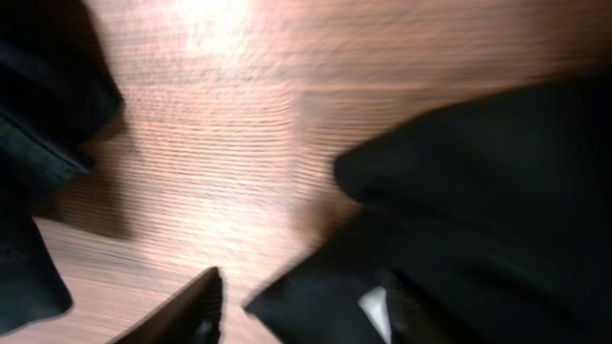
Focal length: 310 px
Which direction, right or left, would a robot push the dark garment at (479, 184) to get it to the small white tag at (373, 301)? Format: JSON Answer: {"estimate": "left"}
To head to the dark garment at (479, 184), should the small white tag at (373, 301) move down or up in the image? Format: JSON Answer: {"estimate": "up"}
